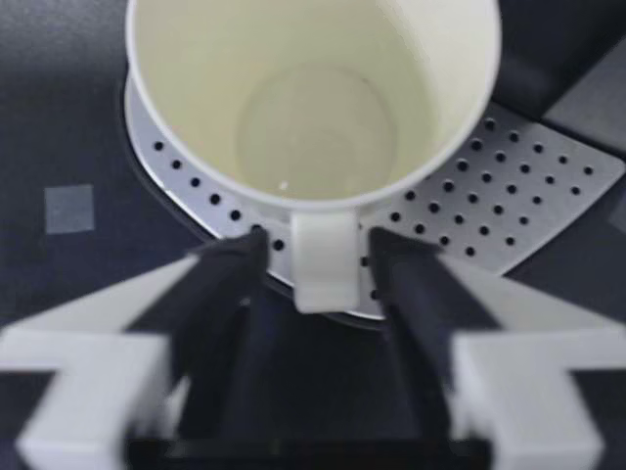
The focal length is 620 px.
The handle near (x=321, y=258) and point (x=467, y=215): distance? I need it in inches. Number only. 3.6
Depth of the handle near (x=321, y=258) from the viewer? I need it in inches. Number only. 5.4
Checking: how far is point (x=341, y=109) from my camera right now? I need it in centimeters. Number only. 20.1
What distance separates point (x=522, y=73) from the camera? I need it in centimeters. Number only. 20.6
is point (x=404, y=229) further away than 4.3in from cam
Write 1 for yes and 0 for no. 1
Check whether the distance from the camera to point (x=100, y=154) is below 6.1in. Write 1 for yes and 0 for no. 0
